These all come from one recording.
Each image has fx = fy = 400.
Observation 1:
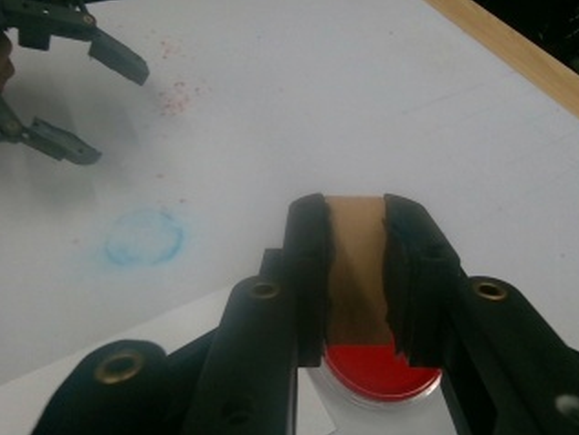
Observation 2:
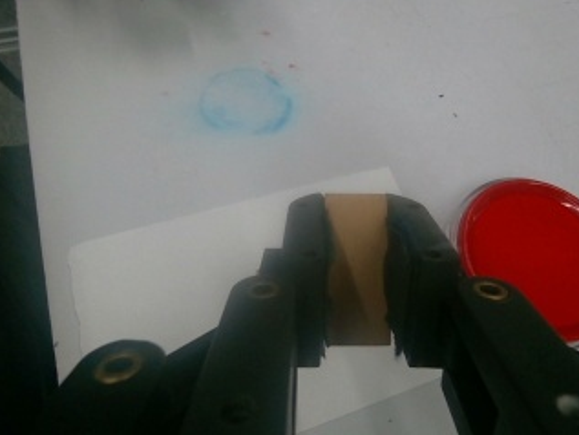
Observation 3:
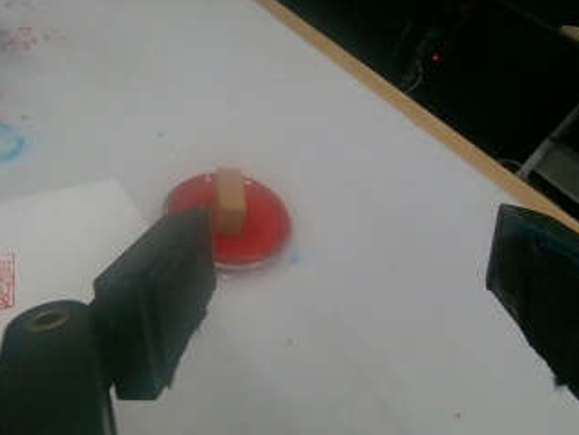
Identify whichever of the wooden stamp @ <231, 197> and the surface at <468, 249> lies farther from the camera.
The surface at <468, 249>.
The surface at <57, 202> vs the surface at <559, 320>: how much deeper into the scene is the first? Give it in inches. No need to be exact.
7 inches.
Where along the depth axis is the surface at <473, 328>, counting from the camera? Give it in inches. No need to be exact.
10 inches.
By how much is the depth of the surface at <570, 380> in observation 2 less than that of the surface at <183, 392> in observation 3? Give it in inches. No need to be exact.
5 inches.
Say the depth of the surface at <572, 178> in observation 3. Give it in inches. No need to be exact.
57 inches.
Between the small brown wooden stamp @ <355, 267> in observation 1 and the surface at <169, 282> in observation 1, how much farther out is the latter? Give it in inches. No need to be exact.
6 inches.
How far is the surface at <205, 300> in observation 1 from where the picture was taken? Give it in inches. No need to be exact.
10 inches.
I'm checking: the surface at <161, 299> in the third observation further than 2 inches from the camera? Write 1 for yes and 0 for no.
1
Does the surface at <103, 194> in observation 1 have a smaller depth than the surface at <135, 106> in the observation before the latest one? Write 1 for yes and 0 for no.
0
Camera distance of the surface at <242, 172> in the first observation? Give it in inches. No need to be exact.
12 inches.
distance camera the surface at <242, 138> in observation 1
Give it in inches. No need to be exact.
13 inches.
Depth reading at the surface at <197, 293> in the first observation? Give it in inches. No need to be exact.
10 inches.
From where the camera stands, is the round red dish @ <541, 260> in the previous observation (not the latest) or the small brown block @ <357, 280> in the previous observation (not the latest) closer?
The small brown block.
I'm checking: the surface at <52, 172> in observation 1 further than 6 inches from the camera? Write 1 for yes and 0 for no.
1
